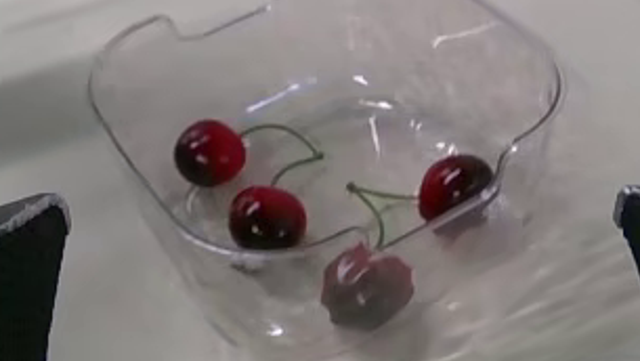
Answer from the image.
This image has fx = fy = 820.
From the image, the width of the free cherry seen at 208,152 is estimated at 1.2 inches.
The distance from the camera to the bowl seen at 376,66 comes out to 16.2 inches.
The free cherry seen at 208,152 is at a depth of 14.3 inches.
